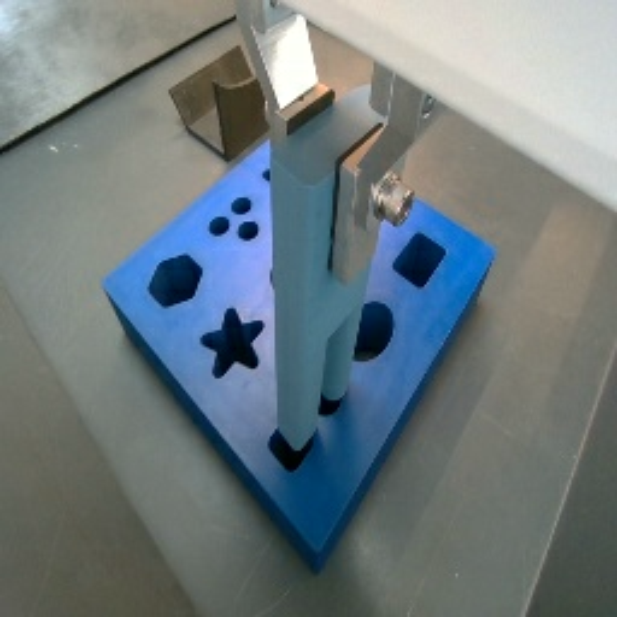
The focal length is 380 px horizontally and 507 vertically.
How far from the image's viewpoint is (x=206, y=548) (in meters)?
0.25

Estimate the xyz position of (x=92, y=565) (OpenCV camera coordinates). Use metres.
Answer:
(-0.120, 0.109, 0.214)

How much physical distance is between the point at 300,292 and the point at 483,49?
0.283 feet

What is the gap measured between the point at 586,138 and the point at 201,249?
0.29m

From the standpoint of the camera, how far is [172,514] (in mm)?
265

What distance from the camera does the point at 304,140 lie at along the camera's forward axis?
11.9 cm

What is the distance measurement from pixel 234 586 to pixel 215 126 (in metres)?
0.40

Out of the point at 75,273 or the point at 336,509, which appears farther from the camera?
the point at 75,273

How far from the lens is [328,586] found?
242 mm

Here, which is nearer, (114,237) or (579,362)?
(579,362)

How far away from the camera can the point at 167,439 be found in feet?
0.95

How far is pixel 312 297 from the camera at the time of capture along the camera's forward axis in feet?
0.47

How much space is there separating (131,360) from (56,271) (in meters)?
0.13

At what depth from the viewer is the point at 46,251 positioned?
39.3cm

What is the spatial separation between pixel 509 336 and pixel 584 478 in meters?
0.10

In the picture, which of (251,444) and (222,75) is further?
(222,75)

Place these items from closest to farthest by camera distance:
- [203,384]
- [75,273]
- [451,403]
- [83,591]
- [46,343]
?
[83,591] < [203,384] < [451,403] < [46,343] < [75,273]

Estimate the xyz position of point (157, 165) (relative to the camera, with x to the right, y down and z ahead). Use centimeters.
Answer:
(-17.5, -13.4, 46.0)

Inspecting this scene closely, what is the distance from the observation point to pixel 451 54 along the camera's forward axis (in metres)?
0.07

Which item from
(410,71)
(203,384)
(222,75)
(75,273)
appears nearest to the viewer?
(410,71)

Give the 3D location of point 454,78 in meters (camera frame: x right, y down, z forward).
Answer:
(0.029, -0.033, 0.071)

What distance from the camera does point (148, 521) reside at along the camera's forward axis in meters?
0.26

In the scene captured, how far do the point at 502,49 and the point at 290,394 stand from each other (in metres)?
0.15
